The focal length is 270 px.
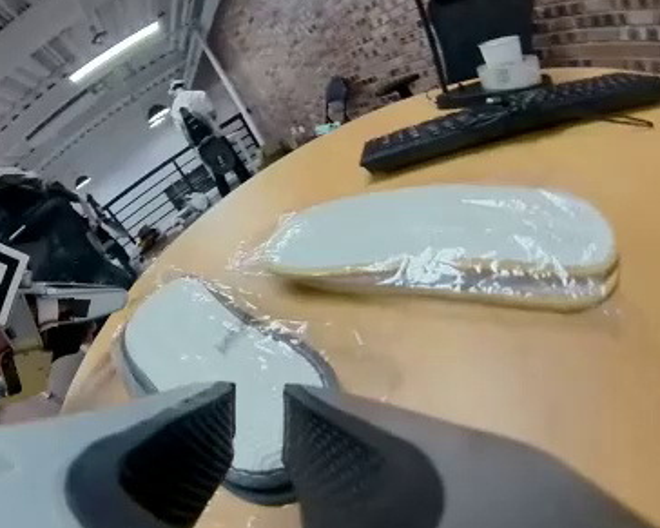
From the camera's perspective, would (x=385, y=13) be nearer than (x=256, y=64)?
Yes

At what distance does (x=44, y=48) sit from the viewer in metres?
1.459

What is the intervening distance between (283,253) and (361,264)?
0.267ft

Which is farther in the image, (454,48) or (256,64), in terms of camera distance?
(256,64)

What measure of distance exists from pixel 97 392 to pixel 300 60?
122.38 inches

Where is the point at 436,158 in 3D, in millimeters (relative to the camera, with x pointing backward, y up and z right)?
(-328, 126, 134)

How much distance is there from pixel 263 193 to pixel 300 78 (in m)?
2.790

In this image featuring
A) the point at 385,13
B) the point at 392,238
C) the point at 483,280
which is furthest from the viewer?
the point at 385,13

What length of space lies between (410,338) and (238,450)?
0.377ft

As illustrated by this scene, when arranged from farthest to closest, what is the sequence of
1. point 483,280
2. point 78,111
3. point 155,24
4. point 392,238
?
point 78,111, point 155,24, point 392,238, point 483,280

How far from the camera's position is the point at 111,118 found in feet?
10.939

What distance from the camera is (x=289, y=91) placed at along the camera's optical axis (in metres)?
2.929

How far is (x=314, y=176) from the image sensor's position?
18.36 inches

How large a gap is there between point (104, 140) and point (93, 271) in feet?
13.585

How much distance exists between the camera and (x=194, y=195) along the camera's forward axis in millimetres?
3744

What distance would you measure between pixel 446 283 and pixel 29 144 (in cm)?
553.9

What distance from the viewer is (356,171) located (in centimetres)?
40.2

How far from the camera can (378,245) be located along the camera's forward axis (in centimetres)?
20.2

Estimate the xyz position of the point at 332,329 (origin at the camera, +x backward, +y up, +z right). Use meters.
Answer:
(-0.196, -0.047, 0.003)

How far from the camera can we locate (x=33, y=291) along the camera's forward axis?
0.153 m

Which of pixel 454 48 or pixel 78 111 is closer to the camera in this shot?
pixel 454 48

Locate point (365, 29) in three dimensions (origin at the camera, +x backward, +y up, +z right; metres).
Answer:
(-1.646, 1.666, 0.348)

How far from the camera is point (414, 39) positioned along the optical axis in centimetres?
146.5
